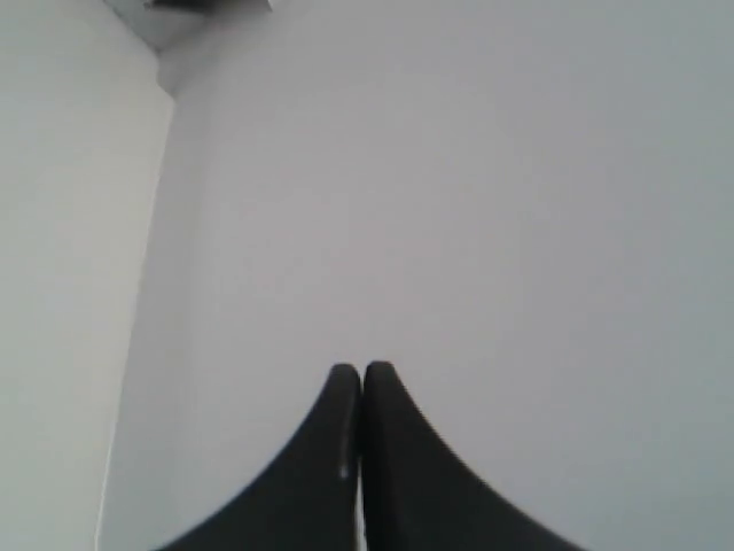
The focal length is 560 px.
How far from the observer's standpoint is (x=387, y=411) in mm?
93

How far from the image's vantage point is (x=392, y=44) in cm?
54.1

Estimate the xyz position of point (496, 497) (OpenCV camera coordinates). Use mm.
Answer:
(16, 31, 71)

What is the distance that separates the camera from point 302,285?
0.466m

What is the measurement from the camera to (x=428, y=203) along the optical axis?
435mm

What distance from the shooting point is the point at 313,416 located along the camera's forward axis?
0.092 meters

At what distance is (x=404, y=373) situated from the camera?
0.381 meters

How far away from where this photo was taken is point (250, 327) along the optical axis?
1.559 ft

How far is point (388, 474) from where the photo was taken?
2.98 inches

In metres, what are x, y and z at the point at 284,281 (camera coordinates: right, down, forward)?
(-0.068, 0.026, 0.478)

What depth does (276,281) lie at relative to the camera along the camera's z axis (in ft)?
1.582

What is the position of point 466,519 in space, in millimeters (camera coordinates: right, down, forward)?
(11, 30, 65)
